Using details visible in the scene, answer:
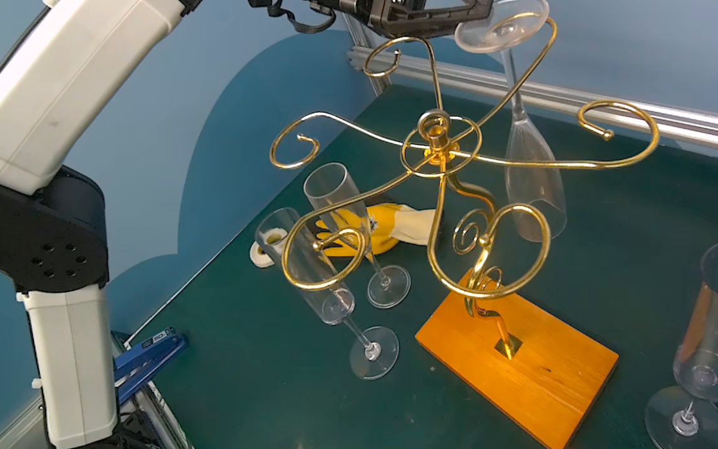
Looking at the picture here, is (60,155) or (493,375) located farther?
(493,375)

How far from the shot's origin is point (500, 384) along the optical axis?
47.1 centimetres

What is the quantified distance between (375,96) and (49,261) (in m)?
0.763

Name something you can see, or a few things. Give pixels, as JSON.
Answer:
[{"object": "glass", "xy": [531, 176]}]

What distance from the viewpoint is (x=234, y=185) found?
90.5 centimetres

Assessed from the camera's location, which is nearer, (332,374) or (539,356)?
(539,356)

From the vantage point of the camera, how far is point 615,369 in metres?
0.442

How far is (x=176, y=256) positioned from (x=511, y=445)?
0.688m

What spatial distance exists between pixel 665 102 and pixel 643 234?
0.183 meters

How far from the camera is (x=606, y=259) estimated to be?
527 millimetres

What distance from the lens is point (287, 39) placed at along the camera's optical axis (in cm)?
87.8

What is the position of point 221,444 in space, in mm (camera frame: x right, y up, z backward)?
(-179, -276, -609)

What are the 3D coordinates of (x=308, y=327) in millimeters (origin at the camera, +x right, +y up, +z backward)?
(-70, -146, -670)

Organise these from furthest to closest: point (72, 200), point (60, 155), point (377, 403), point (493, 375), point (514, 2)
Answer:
point (377, 403), point (493, 375), point (72, 200), point (60, 155), point (514, 2)

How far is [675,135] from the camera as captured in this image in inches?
21.00

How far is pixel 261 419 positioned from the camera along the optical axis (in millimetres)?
606

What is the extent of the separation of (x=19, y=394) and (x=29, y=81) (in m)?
0.633

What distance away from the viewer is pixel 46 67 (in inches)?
14.78
